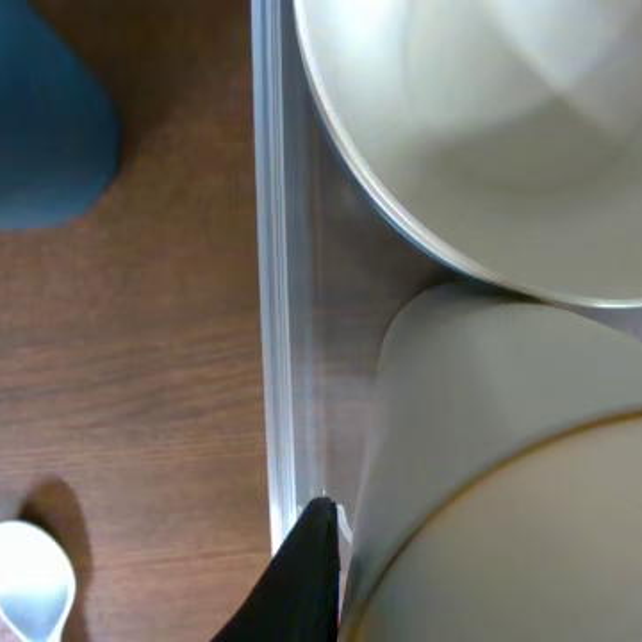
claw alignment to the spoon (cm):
left by 13.9 and down by 12.5
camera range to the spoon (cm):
23.5
